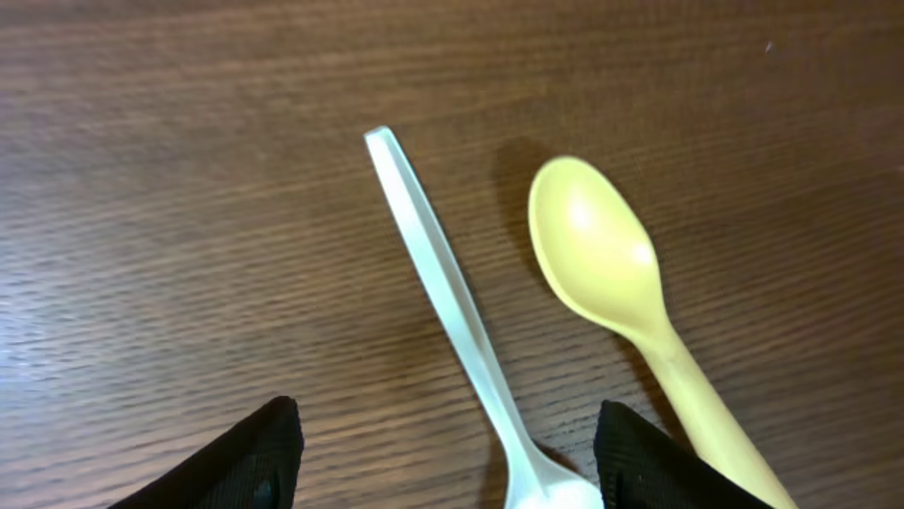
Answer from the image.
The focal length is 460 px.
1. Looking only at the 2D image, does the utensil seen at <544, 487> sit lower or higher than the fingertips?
lower
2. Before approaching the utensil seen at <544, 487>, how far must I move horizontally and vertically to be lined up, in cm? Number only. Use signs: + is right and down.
2.7, 4.2
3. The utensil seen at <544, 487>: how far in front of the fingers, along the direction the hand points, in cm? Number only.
1.8
